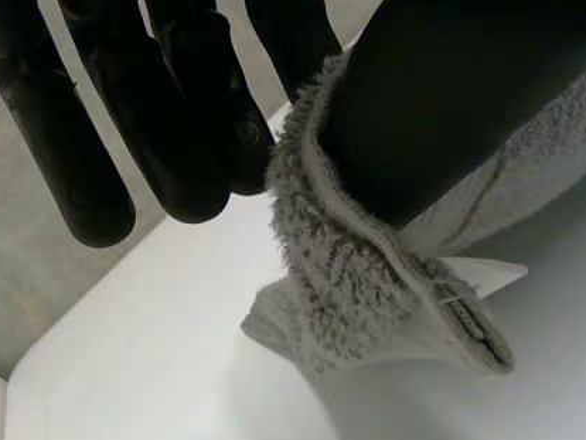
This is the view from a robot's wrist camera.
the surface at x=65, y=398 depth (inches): 23
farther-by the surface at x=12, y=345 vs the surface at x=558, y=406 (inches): 18
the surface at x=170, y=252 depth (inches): 27
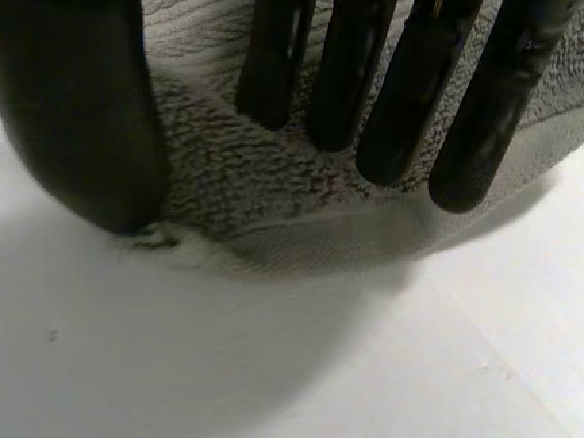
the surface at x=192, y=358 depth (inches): 4
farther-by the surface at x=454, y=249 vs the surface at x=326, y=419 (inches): 2
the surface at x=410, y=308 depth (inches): 6
